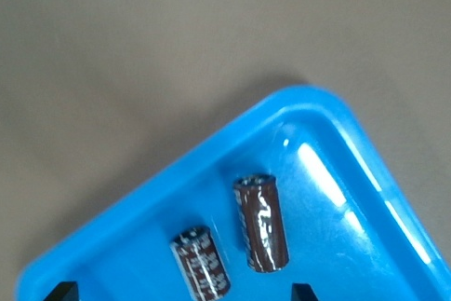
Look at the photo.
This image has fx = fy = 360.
the tray distance from viewpoint (millimeters) = 269
the brown cylindrical capacitor at <257, 197> est. width (millimeters) = 25
the brown cylindrical capacitor at <257, 197> estimated length (millimeters) = 66
